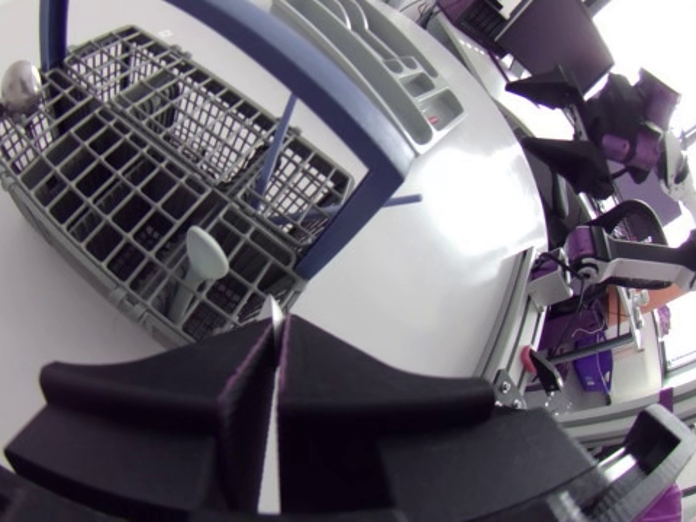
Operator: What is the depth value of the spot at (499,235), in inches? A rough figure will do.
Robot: 21 in from the camera.
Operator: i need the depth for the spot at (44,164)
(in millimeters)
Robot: It's 107 mm away.
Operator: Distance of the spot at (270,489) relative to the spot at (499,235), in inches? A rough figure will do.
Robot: It comes to 20 in.
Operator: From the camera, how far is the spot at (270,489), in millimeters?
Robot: It's roughly 223 mm from the lens.
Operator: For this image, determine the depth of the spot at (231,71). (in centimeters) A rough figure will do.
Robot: Somewhere near 35 cm.
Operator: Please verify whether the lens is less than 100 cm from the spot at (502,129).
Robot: Yep.
